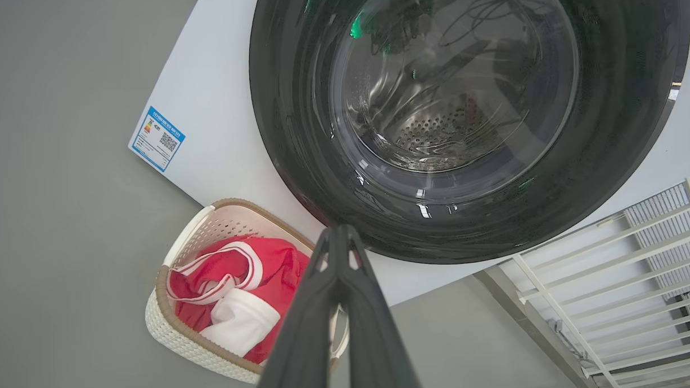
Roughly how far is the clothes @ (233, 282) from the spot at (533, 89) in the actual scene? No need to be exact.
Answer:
Approximately 17 inches.
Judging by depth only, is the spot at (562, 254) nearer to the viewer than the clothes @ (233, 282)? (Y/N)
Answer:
N.
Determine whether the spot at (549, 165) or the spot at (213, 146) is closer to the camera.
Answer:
The spot at (549, 165).
